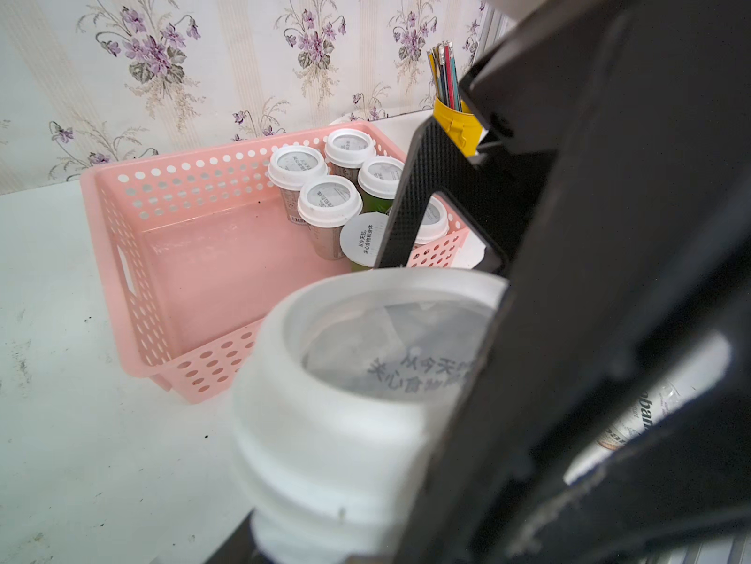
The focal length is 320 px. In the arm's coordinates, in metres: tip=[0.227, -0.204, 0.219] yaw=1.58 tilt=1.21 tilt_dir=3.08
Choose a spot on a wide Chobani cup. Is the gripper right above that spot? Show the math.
Wide Chobani cup: at (350, 149)
Spot straight below the gripper: (374, 534)
Gap right in the picture: about -0.078 m
Gap up in the picture: about 0.393 m
Picture right, in the arm's axes = (cos(yaw), sin(yaw)) = (cos(1.58), sin(1.58)) = (-0.009, 1.000)
Picture up, in the arm's axes = (-sin(yaw), cos(yaw)) = (-1.000, -0.009)
Move = gap right * picture right + gap up * picture up = -0.078 * (-0.009, 1.000) + 0.393 * (-1.000, -0.009) = (-0.392, -0.082) m
New position = tip + move = (0.227, -0.204) + (-0.392, -0.082) = (-0.165, -0.286) m
Distance to move = sqrt((-0.392)^2 + (-0.082)^2) = 0.400 m
Lined up (within 0.02 m)? 0.400 >= 0.02, so no
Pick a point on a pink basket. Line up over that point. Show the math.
Pink basket: at (200, 249)
Spot straight below the gripper: (374, 534)
Gap right in the picture: about -0.236 m
Gap up in the picture: about 0.253 m
Picture right, in the arm's axes = (cos(yaw), sin(yaw)) = (cos(1.58), sin(1.58)) = (-0.009, 1.000)
Picture up, in the arm's axes = (-sin(yaw), cos(yaw)) = (-1.000, -0.009)
Move = gap right * picture right + gap up * picture up = -0.236 * (-0.009, 1.000) + 0.253 * (-1.000, -0.009) = (-0.251, -0.238) m
New position = tip + move = (0.227, -0.204) + (-0.251, -0.238) = (-0.024, -0.442) m
Distance to move = sqrt((-0.251)^2 + (-0.238)^2) = 0.346 m
Lined up before the move (within 0.02 m)? 0.346 >= 0.02, so no
